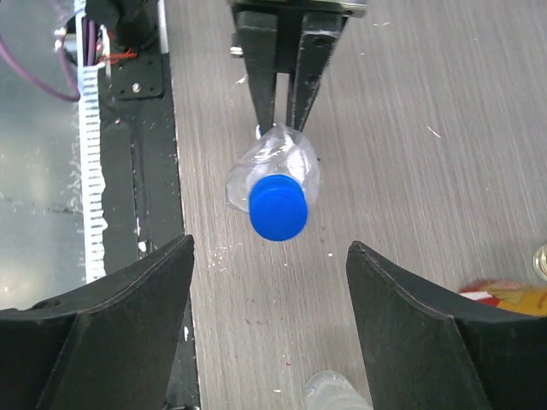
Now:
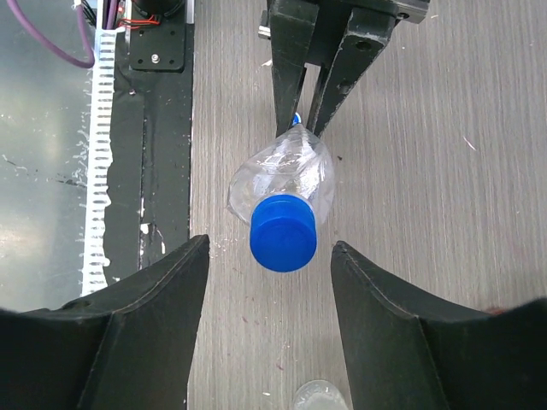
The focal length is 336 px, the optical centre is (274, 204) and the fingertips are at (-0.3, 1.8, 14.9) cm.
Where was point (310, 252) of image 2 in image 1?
[302, 219]
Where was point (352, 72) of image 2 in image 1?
[315, 67]
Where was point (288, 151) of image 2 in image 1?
[273, 145]
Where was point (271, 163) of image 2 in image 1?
[260, 157]
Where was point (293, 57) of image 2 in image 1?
[263, 63]
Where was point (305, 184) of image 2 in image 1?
[291, 165]
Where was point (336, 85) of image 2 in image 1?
[304, 82]
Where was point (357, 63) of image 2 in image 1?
[318, 59]
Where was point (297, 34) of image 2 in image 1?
[263, 42]
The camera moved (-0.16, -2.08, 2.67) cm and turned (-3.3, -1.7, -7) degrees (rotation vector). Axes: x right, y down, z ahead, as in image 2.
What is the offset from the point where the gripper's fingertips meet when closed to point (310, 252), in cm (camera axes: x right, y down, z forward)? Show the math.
Same point in image 1: (302, 219)
Lens distortion: small
With the camera's turn undone = (302, 219) rotated by (3.3, 1.7, 7) degrees = (311, 204)
Parallax in y = 204 - 252 = -48 px
Pixels from centre = 204 - 204 = 0 px
Depth = (focal length * move down - pixels from centre * move ahead) / parallax = (336 * (-2.08) - 0 * 2.67) / (-48) = (-698.88 - 0) / (-48) = -698.88 / (-48) = 14.6 cm
Right of the camera = (x - centre x) * depth / focal length = (310 - 274) * 14.6 / 336 = 1.6 cm
Down from the camera = (y - centre y) * depth / focal length = (252 - 204) * 14.6 / 336 = 2.1 cm
From the fingertips = (right, down, depth) - fingertips = (1.6, 2.1, 14.6) - (-0.3, 1.8, 14.9) = (1.9, 0.3, -0.3) cm
Between the fingers? yes
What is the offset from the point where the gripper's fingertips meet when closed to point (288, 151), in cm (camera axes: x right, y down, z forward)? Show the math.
Same point in image 1: (273, 145)
Lens distortion: small
With the camera's turn undone = (273, 145) rotated by (3.3, 1.7, 7) degrees = (291, 126)
Parallax in y = 126 - 151 = -25 px
Pixels from centre = 126 - 204 = -78 px
Depth = (focal length * move down - pixels from centre * move ahead) / parallax = (336 * (-2.08) - (-78) * 2.67) / (-25) = (-698.88 - (-208.26)) / (-25) = -490.62 / (-25) = 19.6 cm
Right of the camera = (x - centre x) * depth / focal length = (288 - 274) * 19.6 / 336 = 0.8 cm
Down from the camera = (y - centre y) * depth / focal length = (151 - 204) * 19.6 / 336 = -3.1 cm
From the fingertips = (right, down, depth) - fingertips = (0.8, -3.1, 19.6) - (-0.3, 1.8, 14.9) = (1.1, -4.9, 4.7) cm
Between the fingers? no
